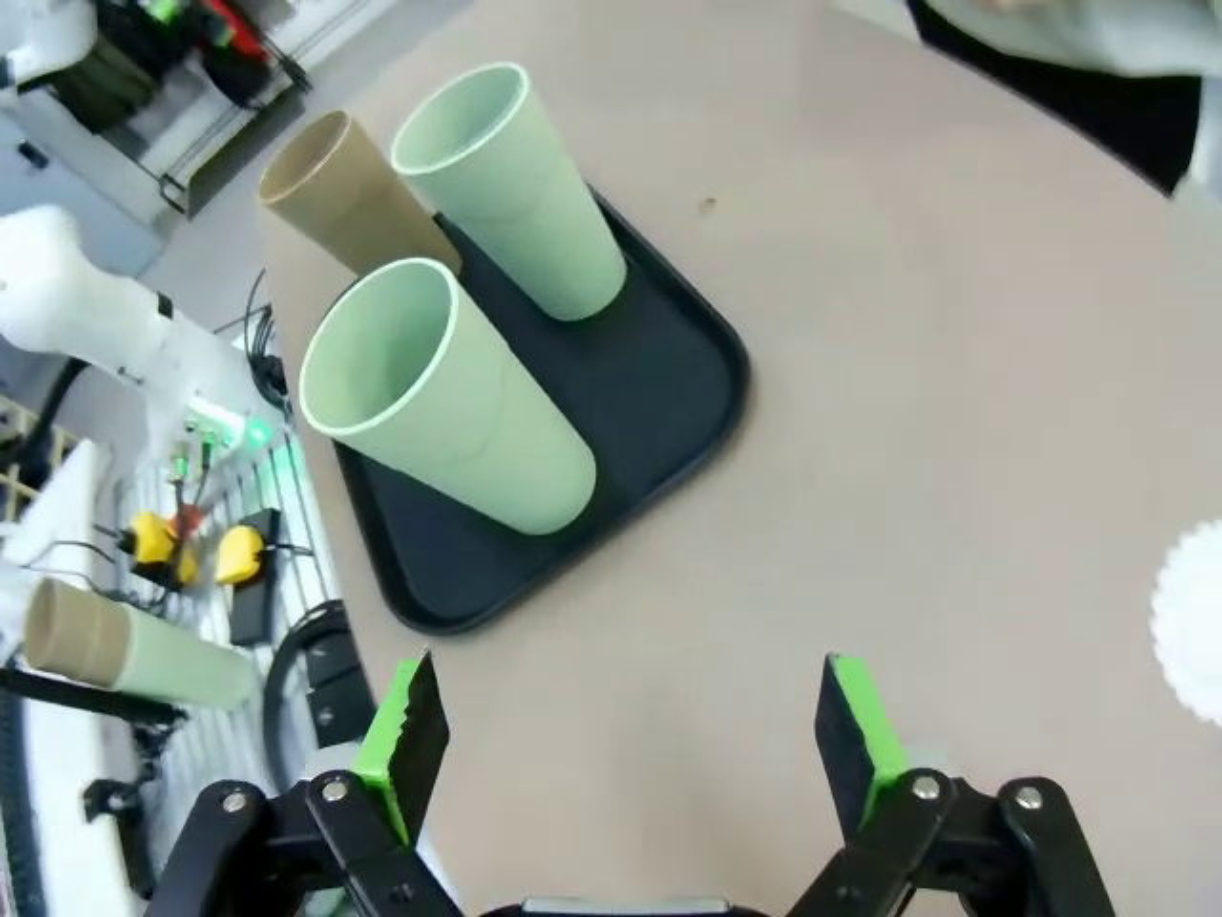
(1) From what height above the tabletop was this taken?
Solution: 13.0 inches.
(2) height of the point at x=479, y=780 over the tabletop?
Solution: 0.0 inches.
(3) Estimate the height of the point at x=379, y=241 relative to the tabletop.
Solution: 3.2 inches.
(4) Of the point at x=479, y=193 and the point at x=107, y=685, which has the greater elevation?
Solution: The point at x=479, y=193.
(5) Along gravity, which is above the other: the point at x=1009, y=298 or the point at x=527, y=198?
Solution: The point at x=527, y=198.
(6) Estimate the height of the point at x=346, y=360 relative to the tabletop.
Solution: 5.6 inches.
